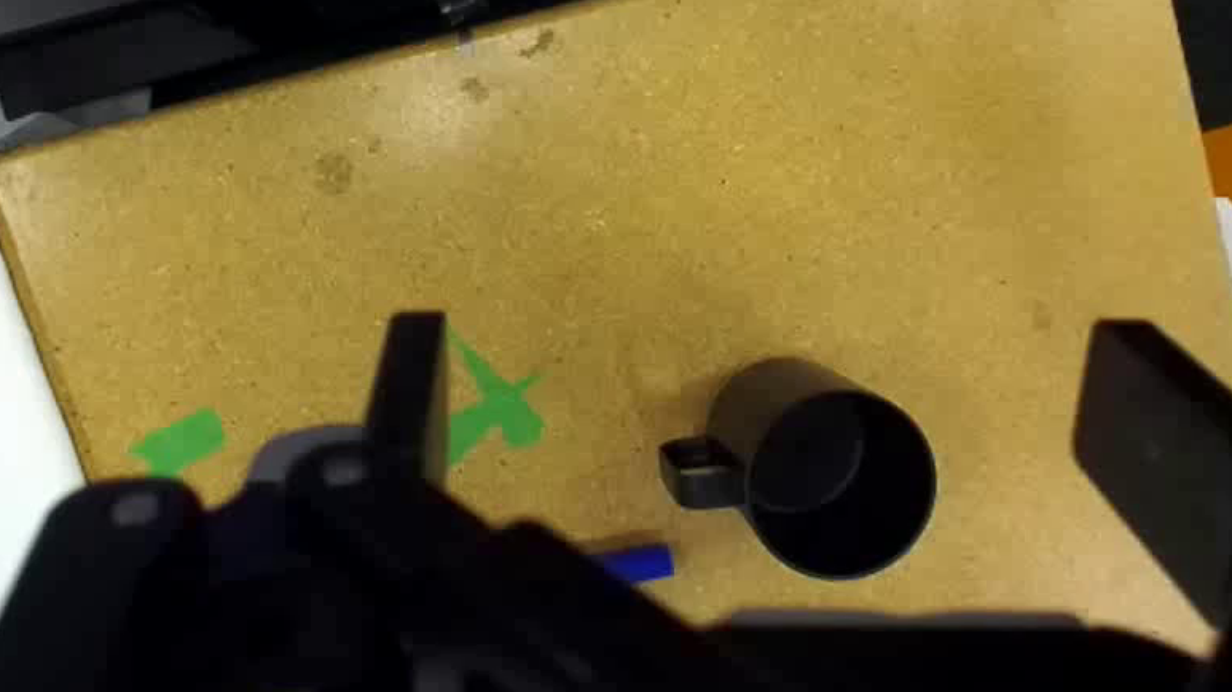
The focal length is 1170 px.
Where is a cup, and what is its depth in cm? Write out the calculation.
Position in the image: (812, 460)
Edges: (711, 411), (921, 530)
Size in the image = √((921 − 711)² + (530 − 411)²) = 241 px
True size ≈ 10.8 cm
Depth = focal length × true size / size in the image = 1170 × 10.8 / 241 = 52.4 cm
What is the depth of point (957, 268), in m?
0.597
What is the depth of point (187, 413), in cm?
57.6
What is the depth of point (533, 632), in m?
0.085
